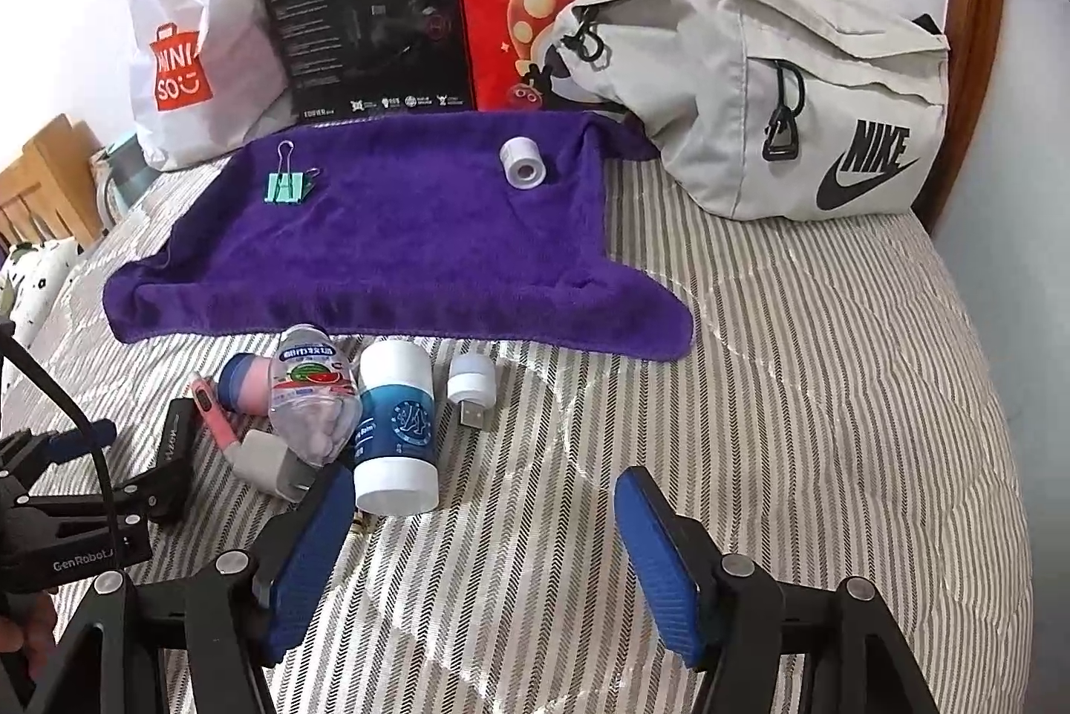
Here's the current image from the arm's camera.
To grasp the small white bottle @ 395,476, what opening width is needed? Answer: 3.2 cm.
Give me the depth of the small white bottle @ 395,476. Answer: 17.2 cm.
longest dimension the small white bottle @ 395,476 Answer: 7.9 cm.
At what distance from the camera does the purple cloth @ 411,235 appear? Answer: 30.1 cm.
